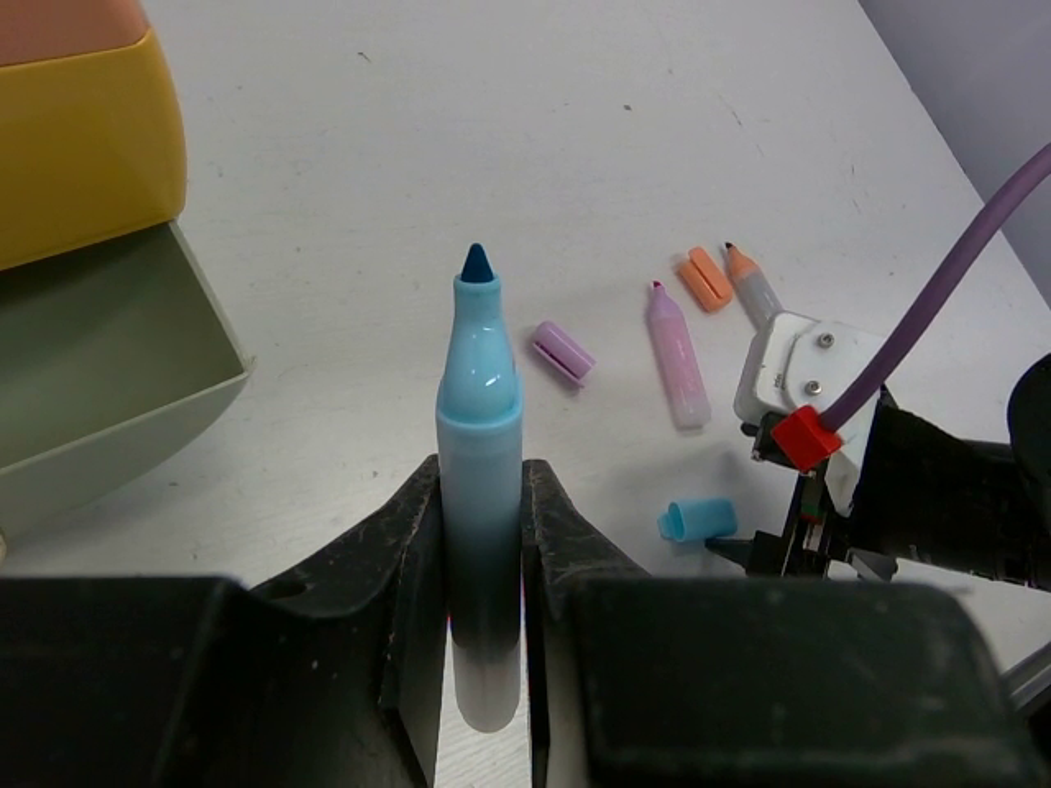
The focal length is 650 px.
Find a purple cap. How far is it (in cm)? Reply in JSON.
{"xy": [562, 348], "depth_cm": 38.2}
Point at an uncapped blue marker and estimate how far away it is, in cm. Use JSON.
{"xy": [478, 445], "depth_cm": 10.2}
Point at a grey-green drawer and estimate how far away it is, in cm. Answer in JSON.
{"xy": [104, 352], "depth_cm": 27.7}
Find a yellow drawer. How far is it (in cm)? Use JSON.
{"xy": [81, 151], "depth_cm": 19.7}
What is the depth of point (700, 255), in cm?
45.2
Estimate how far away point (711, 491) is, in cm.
40.5
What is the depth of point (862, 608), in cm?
3.3
